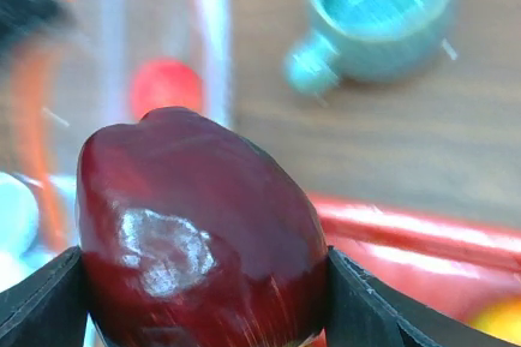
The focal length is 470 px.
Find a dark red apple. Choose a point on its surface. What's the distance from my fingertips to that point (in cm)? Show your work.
Where the fingertips would meet: pixel (206, 258), depth: about 14.9 cm
Dark red apple: pixel (205, 249), depth: about 11.4 cm
Forward = object depth - fingertip depth = 11.4 - 14.9 = -3.5 cm
Right of the fingertips: about 0.0 cm
Down from the fingertips: about -0.7 cm
Straight-line distance = sqrt(forward^2 + right^2 + down^2) = sqrt((-3.5)^2 + 0.0^2 + (-0.7)^2) = 3.6 cm
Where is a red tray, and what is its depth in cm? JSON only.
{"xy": [450, 265], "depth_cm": 36.0}
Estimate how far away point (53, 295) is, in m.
0.108
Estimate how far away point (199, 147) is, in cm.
13.3
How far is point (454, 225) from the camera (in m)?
0.297
